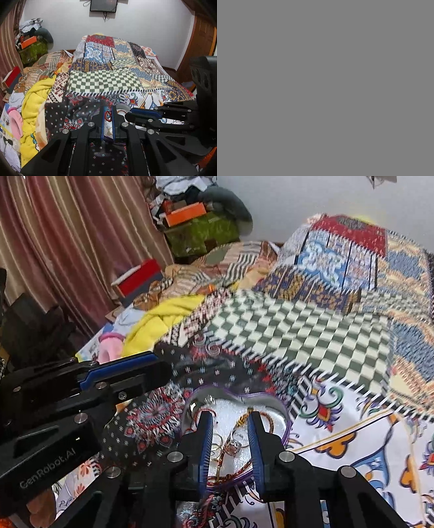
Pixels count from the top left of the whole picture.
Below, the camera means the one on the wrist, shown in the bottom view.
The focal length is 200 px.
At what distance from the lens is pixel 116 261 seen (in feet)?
4.678

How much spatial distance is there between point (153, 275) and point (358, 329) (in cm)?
110.1

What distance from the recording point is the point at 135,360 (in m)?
0.126

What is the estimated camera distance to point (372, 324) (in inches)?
8.38

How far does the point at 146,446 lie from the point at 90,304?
1.602 m

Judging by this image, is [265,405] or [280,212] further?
[280,212]

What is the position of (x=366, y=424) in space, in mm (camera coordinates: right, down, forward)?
(132, 61, 136)

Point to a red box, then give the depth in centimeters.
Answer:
[138, 281], 103.0 centimeters

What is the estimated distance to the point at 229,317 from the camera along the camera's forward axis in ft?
0.947

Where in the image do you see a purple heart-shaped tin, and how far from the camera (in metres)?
(266, 396), 0.179 metres

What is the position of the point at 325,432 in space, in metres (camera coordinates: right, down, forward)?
(0.101, 0.074, 0.158)

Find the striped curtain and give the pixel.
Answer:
(52,233)

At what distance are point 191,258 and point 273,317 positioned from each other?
1.473 meters

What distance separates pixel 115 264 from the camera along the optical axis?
56.47 inches

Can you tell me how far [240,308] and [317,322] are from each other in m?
0.115

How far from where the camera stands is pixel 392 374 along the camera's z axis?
15.6 centimetres

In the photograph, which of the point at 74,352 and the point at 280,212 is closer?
the point at 280,212

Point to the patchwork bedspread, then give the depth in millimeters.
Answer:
(316, 328), 231 millimeters

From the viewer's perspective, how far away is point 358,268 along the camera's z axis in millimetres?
400

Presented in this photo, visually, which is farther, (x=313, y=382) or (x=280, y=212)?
(x=280, y=212)

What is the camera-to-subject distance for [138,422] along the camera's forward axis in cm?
22.6

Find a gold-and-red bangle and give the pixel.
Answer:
(261, 417)
